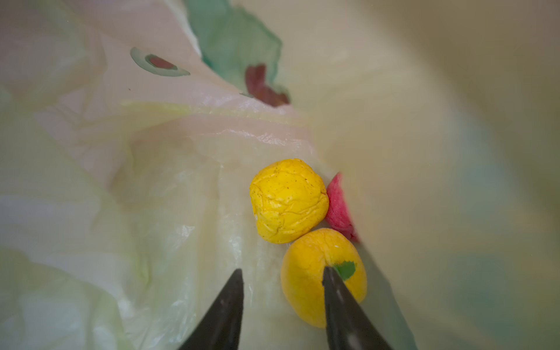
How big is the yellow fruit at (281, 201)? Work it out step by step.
Physical span ≈ 6.4 cm
Edges: (252, 209), (325, 191)
Apparent span = √((325 - 252)² + (209 - 191)²) = 75 px
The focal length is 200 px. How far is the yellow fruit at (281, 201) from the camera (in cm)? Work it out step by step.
Distance = focal length · physical span / apparent span = 200 · 6.4 / 75 = 17.1 cm
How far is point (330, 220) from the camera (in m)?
0.18
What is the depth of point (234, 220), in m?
0.20
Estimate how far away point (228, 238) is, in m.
0.20
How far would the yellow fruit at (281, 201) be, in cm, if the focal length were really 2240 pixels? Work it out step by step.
Distance = focal length · physical span / apparent span = 2240 · 6.4 / 75 = 191.1 cm
